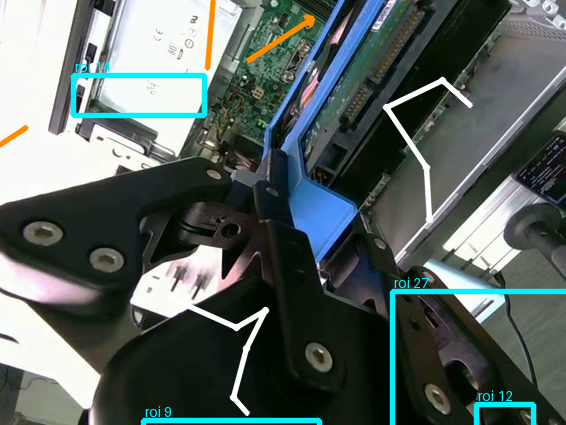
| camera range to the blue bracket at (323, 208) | 5.1 in. |
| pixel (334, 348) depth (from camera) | 2.7 in. |
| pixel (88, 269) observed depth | 2.5 in. |
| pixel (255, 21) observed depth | 15.0 in. |
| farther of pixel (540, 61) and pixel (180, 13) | Pixel (540, 61). |
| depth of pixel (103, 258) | 2.7 in. |
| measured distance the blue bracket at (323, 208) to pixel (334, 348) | 2.6 in. |
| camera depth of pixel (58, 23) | 9.6 in. |
